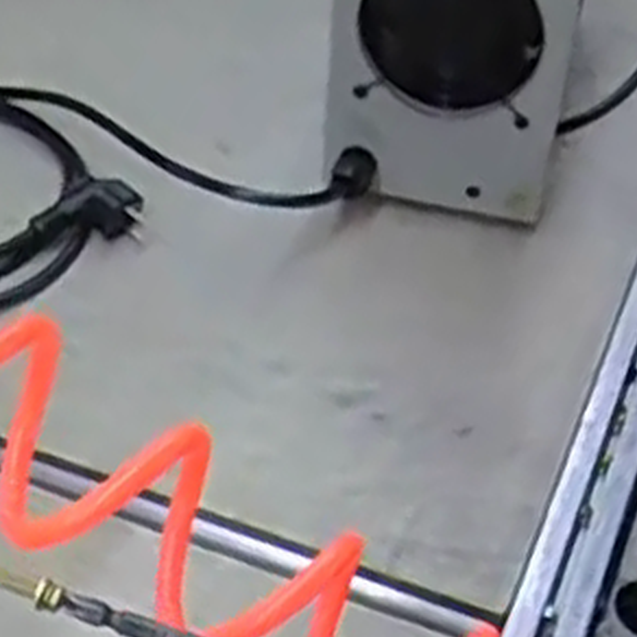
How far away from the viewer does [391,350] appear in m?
0.80

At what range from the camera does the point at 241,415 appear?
29.67 inches

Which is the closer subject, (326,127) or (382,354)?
(382,354)

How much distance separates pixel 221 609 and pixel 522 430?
21.0cm

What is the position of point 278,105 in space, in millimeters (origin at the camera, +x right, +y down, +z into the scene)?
(-29, -153, 946)

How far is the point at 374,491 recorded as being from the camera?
723 mm

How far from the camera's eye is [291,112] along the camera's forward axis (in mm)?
938

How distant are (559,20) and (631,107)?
0.486 ft

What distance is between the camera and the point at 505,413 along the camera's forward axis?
2.502 feet

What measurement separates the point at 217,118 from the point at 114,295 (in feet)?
0.72

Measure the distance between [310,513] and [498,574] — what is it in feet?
0.35

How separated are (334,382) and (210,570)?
0.16 metres

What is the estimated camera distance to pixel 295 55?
95.0cm

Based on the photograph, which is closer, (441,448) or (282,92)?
(441,448)

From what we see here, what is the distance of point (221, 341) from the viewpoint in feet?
2.60

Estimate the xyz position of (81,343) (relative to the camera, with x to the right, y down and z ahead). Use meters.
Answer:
(-0.141, 0.015, 0.775)

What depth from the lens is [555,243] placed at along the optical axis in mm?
884

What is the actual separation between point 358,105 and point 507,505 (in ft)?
0.97

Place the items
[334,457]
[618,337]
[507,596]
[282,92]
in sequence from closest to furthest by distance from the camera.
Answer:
[507,596], [334,457], [618,337], [282,92]

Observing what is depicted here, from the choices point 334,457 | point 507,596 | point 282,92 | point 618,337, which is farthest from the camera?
point 282,92

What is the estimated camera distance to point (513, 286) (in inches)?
34.16

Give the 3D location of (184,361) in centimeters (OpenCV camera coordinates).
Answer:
(-8.0, 2.6, 77.3)
